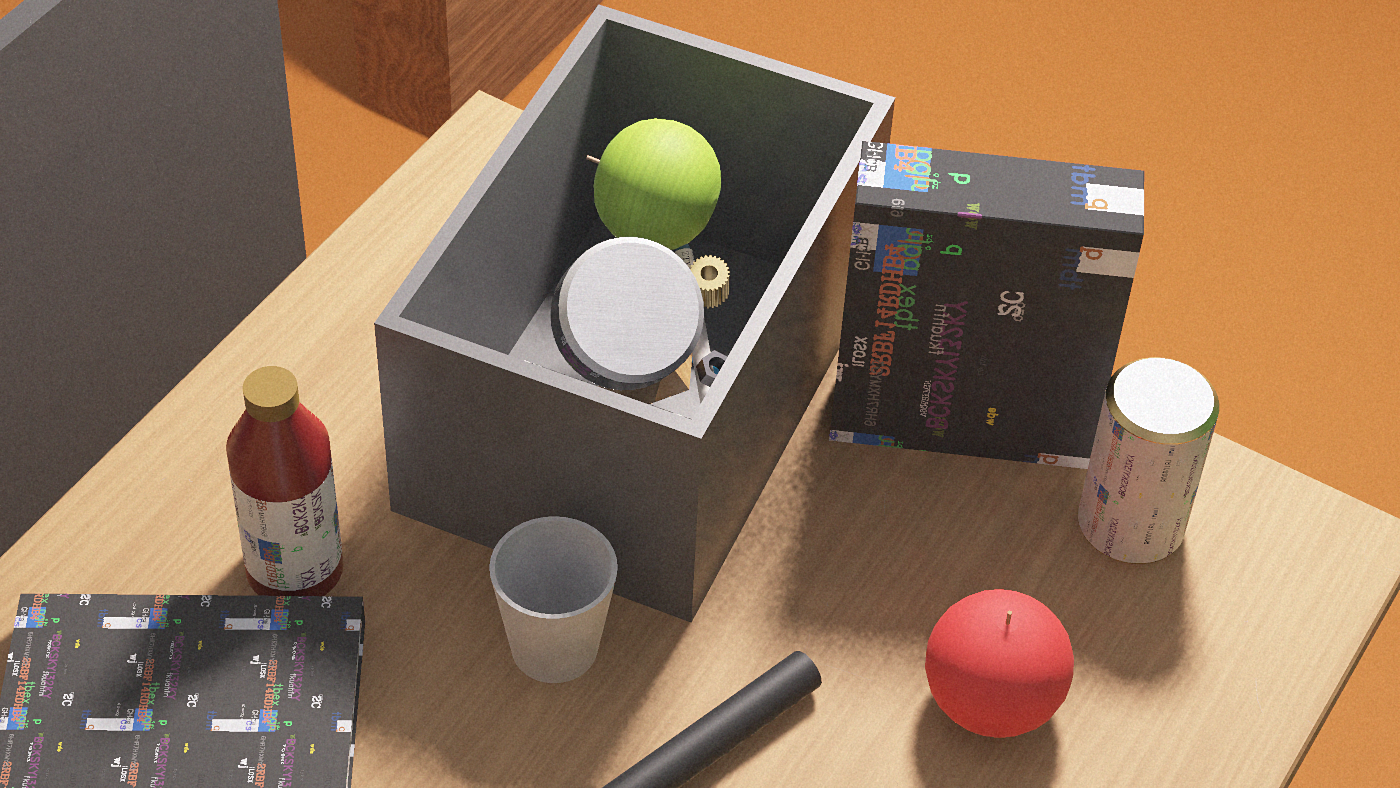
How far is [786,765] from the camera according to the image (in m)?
1.498

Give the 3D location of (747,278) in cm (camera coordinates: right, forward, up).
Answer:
(3.1, 174.2, 7.6)

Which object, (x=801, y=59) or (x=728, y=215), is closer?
(x=728, y=215)

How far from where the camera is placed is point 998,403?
161.1cm

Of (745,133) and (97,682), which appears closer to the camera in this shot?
(97,682)

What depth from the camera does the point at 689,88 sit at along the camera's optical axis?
166.8cm

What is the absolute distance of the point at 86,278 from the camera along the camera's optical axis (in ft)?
6.159

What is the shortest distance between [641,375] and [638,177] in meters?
0.134

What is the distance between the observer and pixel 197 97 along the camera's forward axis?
1901mm

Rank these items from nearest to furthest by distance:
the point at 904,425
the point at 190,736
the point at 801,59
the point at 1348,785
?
the point at 190,736 < the point at 904,425 < the point at 1348,785 < the point at 801,59

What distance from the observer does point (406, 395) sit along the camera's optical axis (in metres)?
1.517

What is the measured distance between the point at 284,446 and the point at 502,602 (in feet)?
0.489

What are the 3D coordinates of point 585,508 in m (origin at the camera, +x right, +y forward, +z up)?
(-0.066, 1.523, -0.066)

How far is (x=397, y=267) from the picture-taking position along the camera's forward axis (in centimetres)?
174.2

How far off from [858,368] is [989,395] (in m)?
0.082

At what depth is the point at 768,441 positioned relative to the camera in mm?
1598

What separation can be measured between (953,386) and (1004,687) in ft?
0.723
